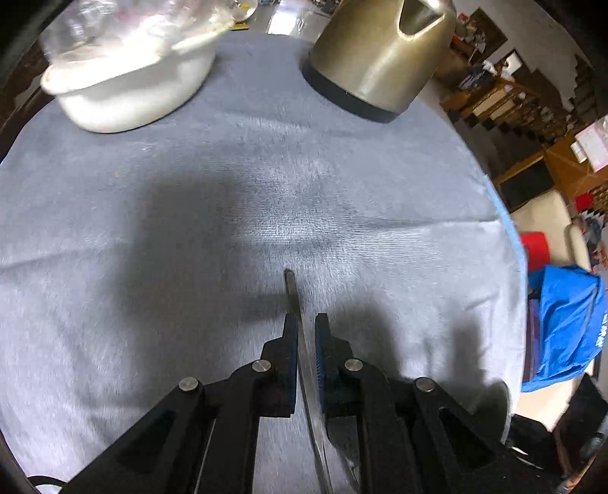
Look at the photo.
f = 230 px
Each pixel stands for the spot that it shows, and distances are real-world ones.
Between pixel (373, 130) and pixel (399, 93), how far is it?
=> about 2.8 inches
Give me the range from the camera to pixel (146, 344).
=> about 5.0 inches
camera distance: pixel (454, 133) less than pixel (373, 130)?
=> no
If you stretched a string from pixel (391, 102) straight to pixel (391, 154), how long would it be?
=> about 3.1 inches
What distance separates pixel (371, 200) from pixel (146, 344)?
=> about 9.4 inches
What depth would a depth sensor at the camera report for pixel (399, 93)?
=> about 9.5 inches
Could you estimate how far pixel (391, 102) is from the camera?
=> about 9.9 inches
